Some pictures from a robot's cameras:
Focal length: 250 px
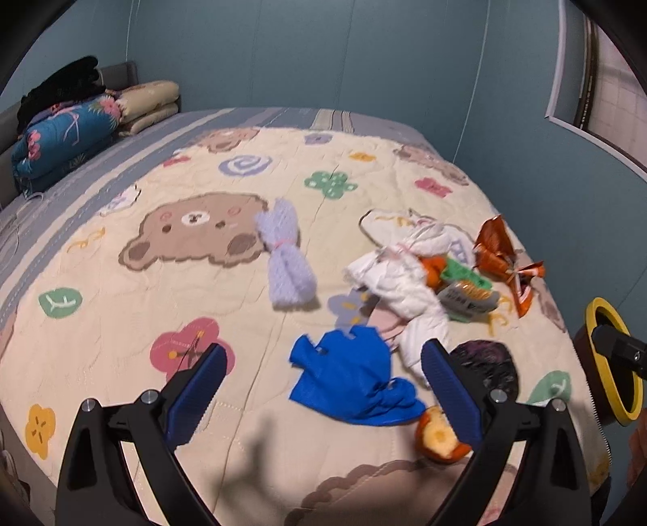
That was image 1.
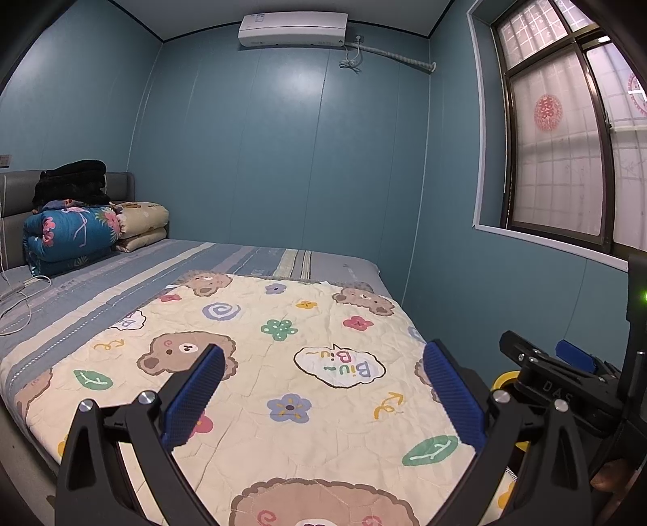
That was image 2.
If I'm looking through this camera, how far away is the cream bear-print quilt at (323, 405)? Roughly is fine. around 40 cm
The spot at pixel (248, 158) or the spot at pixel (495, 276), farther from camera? the spot at pixel (248, 158)
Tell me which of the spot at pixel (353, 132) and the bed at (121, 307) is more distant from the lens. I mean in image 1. the spot at pixel (353, 132)
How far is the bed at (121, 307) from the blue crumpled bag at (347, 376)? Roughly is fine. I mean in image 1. around 25 cm
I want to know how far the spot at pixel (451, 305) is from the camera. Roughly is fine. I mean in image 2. around 118 cm
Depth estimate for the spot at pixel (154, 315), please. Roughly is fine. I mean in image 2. around 59 cm
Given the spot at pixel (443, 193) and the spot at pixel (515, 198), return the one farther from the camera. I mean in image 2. the spot at pixel (443, 193)
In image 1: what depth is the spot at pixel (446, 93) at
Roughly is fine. around 114 cm
